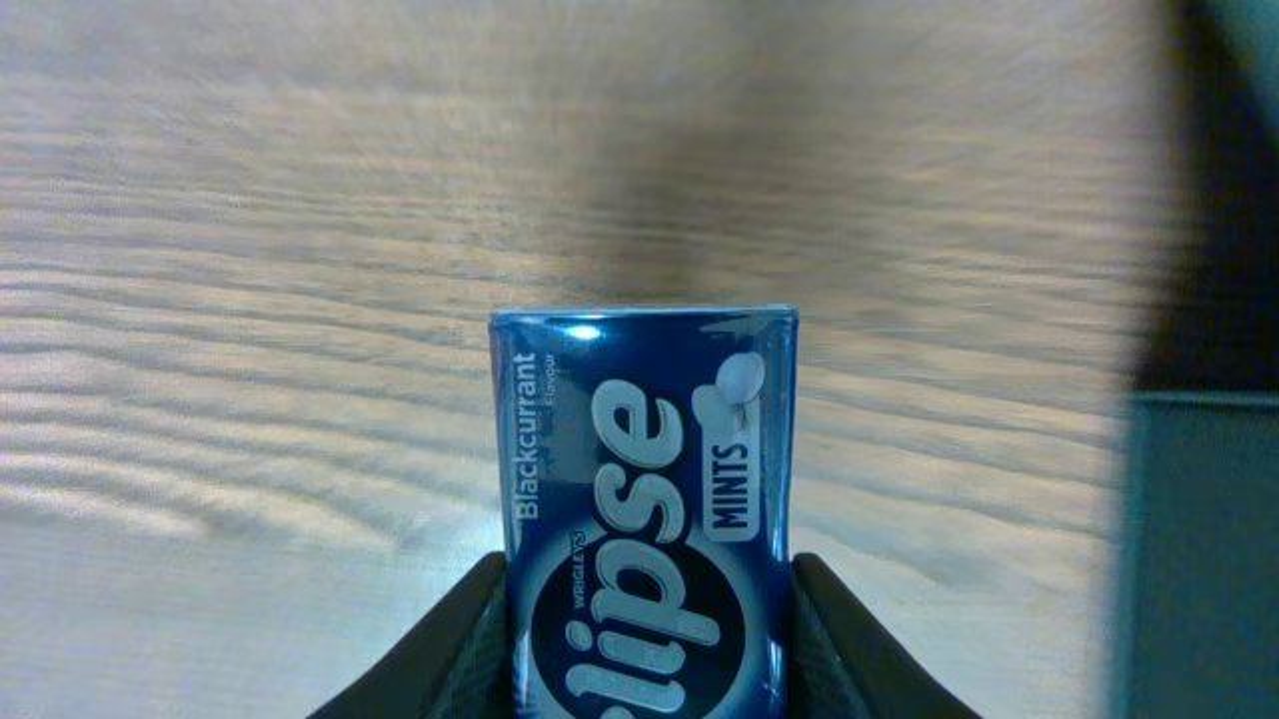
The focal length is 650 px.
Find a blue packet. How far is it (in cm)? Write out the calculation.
Pixel: (646, 392)
Edge pixels: (504, 512), (786, 512)
Size in pixels = 786 − 504 = 282 px
Actual size ≈ 3.4 cm
Distance from the camera = focal length × actual size ÷ size in pixels = 650 × 3.4 ÷ 282 = 7.8 cm
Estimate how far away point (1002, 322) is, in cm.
19.0
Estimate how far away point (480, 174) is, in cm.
19.7
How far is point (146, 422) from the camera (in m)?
0.200
